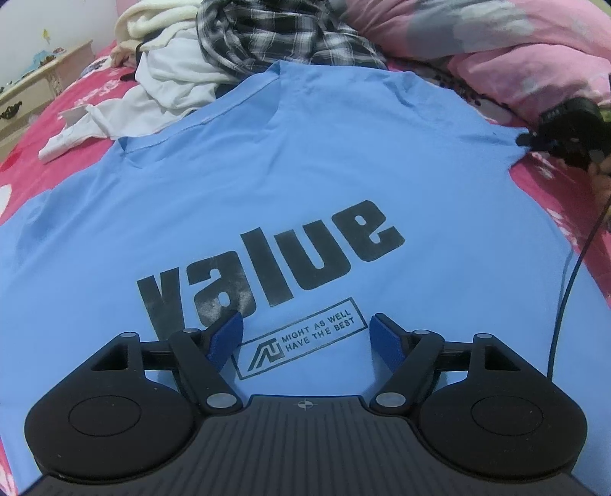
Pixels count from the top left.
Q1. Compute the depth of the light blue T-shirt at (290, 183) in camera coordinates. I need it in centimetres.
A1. The camera is 21.7 cm from the light blue T-shirt at (290, 183).

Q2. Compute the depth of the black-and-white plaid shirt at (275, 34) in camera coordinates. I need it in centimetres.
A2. The camera is 32.8 cm from the black-and-white plaid shirt at (275, 34).

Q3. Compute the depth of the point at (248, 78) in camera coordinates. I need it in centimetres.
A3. The camera is 26.9 cm from the point at (248, 78).

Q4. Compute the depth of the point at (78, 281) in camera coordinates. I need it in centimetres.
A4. The camera is 15.4 cm from the point at (78, 281).

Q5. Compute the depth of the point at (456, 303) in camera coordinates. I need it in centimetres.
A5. The camera is 16.1 cm from the point at (456, 303).

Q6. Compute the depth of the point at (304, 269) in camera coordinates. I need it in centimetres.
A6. The camera is 17.4 cm from the point at (304, 269).

